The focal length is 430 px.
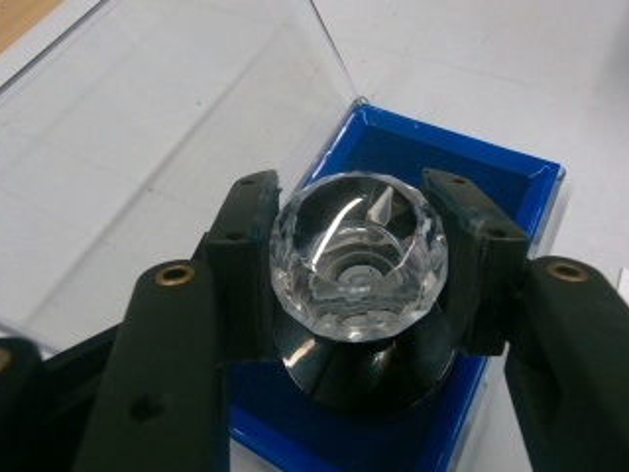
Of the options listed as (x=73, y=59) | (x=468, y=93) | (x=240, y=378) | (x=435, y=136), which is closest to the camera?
(x=240, y=378)

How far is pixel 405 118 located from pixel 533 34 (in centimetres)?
9.7

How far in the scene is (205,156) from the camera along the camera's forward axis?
0.651ft

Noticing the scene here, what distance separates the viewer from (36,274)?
0.589 ft

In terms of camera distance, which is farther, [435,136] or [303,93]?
[303,93]

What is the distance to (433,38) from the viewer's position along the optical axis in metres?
0.216

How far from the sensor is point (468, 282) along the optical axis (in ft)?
0.279

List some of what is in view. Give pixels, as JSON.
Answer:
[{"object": "clear lid", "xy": [109, 148]}]

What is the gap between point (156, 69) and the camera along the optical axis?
233 millimetres

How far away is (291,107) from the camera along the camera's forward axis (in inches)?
8.10

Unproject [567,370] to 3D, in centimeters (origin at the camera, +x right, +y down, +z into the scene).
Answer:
(3.7, 2.0, 6.0)

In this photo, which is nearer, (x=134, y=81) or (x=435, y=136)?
(x=435, y=136)

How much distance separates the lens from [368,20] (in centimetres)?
22.9

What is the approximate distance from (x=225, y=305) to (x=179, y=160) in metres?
0.133

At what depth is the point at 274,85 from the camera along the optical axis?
21.5cm

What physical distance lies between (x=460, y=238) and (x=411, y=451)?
0.216ft

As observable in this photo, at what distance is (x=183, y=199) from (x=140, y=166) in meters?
0.032

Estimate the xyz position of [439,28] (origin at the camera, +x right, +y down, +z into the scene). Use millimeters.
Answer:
(65, -108, 219)
